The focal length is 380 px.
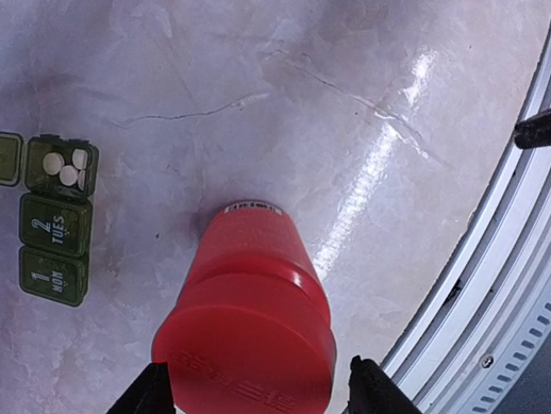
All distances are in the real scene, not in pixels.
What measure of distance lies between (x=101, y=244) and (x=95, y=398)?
0.120 metres

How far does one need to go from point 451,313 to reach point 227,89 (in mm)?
195

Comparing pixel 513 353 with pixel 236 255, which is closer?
pixel 236 255

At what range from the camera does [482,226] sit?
0.212 m

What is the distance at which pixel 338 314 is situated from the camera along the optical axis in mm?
216

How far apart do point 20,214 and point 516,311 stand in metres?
0.320

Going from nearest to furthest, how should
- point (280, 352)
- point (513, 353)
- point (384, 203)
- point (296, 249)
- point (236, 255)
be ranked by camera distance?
point (280, 352), point (236, 255), point (296, 249), point (384, 203), point (513, 353)

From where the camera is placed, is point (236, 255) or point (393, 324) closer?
point (236, 255)

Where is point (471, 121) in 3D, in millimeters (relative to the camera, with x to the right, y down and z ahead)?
(116, -49, 197)

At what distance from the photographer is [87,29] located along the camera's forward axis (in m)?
0.170

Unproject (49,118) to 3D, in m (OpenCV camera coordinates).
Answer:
(-0.126, -0.049, 0.179)

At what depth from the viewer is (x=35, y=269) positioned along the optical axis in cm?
17.2

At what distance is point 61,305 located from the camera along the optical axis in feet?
0.668

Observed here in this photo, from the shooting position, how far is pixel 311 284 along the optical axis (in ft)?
0.389

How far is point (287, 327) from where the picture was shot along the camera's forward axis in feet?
0.280

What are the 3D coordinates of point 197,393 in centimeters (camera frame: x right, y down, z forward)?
(-2.1, 5.3, 9.6)

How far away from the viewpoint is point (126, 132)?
18.5 centimetres

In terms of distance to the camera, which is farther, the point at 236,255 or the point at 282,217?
the point at 282,217

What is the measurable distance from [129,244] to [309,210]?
101 mm

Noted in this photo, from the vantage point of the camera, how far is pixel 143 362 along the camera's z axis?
0.215 meters

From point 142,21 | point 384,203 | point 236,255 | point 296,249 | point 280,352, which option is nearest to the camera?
point 280,352

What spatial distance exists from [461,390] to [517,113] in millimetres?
199
